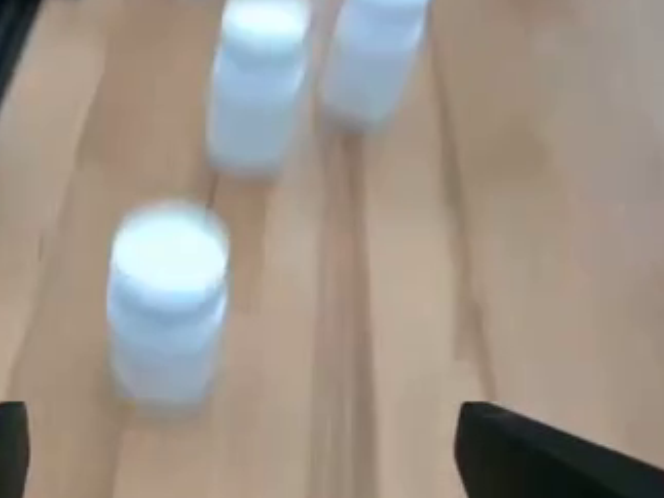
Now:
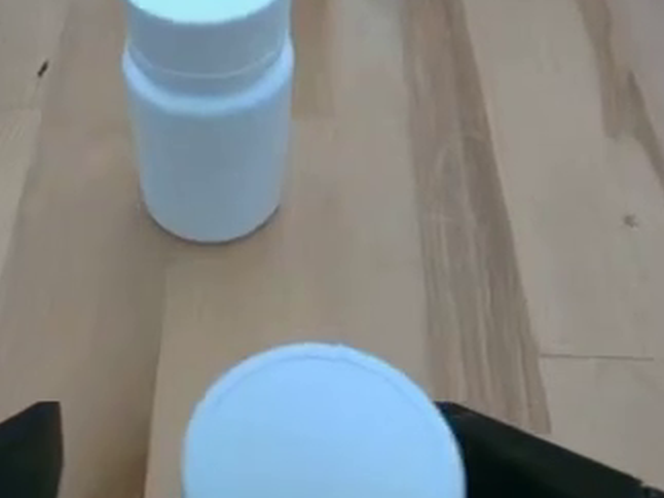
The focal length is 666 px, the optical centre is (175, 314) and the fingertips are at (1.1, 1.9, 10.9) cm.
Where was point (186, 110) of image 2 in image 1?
[148, 344]
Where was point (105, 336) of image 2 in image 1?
[73, 482]
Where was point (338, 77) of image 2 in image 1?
[269, 277]
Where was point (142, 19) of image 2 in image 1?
[125, 279]
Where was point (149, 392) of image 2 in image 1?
out of view
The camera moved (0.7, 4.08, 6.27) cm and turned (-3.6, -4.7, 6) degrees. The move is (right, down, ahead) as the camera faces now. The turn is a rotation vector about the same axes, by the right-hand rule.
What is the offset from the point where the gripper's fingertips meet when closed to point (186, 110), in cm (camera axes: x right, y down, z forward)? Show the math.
Same point in image 1: (148, 344)
Lens distortion: small
Corrected for the turn = (148, 344) rotated by (3.6, 4.7, -6) degrees = (204, 302)
Shift in y = 302 - 110 = 192 px
Pixels from centre = 302 - 314 = -12 px
Depth = (focal length · move down - pixels from centre · move ahead) / shift = (666 · 4.08 - (-12) · 6.27) / 192 = (2717.28 - (-75.24)) / 192 = 2792.52 / 192 = 14.5 cm
Right of the camera = (x - centre x) · depth / focal length = (186 - 175) · 14.5 / 666 = 0.2 cm
Down from the camera = (y - centre y) · depth / focal length = (110 - 314) · 14.5 / 666 = -4.4 cm
From the fingertips = (right, down, depth) - fingertips = (0.2, -4.4, 14.5) - (1.1, 1.9, 10.9) = (-0.9, -6.3, 3.6) cm
If I closed now, would that point be between the fingertips? no
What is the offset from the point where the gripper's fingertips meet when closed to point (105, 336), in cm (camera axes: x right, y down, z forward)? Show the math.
Same point in image 1: (73, 482)
Lens distortion: small
Corrected for the turn = (73, 482) rotated by (3.6, 4.7, -6) degrees = (145, 444)
Shift in y = 444 - 336 = 108 px
Pixels from centre = 444 - 314 = 130 px
Depth = (focal length · move down - pixels from centre · move ahead) / shift = (666 · 4.08 - 130 · 6.27) / 108 = (2717.28 - 815.1) / 108 = 1902.18 / 108 = 17.6 cm
Right of the camera = (x - centre x) · depth / focal length = (105 - 175) · 17.6 / 666 = -1.8 cm
Down from the camera = (y - centre y) · depth / focal length = (336 - 314) · 17.6 / 666 = 0.6 cm
From the fingertips = (right, down, depth) - fingertips = (-1.8, 0.6, 17.6) - (1.1, 1.9, 10.9) = (-2.9, -1.3, 6.7) cm
If I closed now, would that point be between the fingertips? no
